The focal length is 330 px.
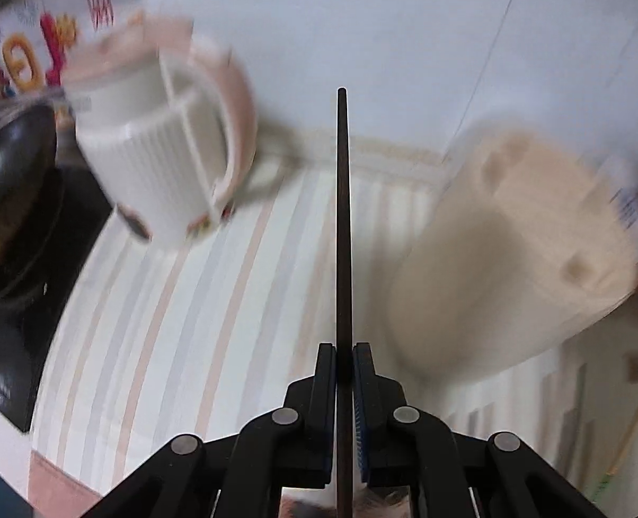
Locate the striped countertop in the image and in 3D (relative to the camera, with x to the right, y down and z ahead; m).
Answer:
(169, 331), at (-0.164, 0.078, 0.323)

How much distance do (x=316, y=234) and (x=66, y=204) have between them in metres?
0.410

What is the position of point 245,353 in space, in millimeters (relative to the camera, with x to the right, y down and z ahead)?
(-77, 96, 318)

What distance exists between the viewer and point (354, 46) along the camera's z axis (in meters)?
0.295

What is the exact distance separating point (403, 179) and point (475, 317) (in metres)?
0.272

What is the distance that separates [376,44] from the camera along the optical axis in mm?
287

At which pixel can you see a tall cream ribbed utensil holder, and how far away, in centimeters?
(508, 257), 16.2 centimeters

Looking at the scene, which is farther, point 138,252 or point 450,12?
point 138,252

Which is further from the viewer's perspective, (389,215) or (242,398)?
(389,215)

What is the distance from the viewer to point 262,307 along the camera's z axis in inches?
13.57

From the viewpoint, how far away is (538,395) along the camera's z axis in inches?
11.79

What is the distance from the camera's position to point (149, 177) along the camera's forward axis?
27.6 centimetres

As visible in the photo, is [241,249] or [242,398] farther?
[241,249]

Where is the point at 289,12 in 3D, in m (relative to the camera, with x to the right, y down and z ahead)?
(-0.037, -0.261, 0.271)

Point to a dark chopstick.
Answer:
(343, 225)

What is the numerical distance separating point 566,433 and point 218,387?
42.0cm

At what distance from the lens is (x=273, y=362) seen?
31.4 cm

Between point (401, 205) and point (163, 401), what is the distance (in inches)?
14.98

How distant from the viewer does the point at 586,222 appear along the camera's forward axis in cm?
17.0

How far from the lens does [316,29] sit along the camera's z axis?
28.5cm
